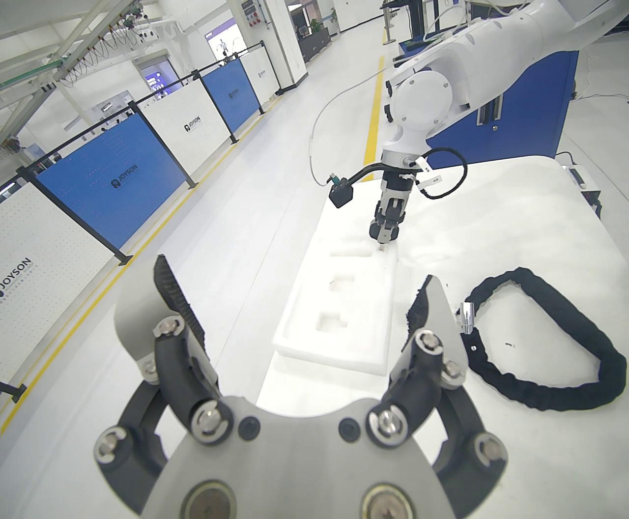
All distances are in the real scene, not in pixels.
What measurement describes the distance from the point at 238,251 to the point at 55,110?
4645mm

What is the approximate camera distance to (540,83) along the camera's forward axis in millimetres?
812

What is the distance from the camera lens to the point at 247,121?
16.201 ft

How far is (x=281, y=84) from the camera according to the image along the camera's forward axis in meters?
5.50

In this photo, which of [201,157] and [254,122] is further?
[254,122]

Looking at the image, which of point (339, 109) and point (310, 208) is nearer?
point (310, 208)

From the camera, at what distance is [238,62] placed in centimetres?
418.9

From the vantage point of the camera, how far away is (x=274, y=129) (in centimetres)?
387.8

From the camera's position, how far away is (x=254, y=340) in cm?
126.3

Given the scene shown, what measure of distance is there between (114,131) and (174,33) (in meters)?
4.42

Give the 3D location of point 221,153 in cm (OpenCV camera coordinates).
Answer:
(-138.5, -191.9, 403.5)

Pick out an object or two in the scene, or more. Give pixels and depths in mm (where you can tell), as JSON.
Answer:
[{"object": "lock", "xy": [564, 389]}, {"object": "tray", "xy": [364, 338], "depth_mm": 381}]

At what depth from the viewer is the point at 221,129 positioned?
3.92m

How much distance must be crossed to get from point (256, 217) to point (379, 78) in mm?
3299

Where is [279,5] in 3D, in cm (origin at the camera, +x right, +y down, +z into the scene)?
(-44.5, -531.1, 446.2)

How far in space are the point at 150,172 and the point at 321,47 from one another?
20.120 ft

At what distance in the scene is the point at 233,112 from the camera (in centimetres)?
416.5

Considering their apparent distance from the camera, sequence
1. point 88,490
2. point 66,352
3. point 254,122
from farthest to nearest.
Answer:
point 254,122 → point 66,352 → point 88,490
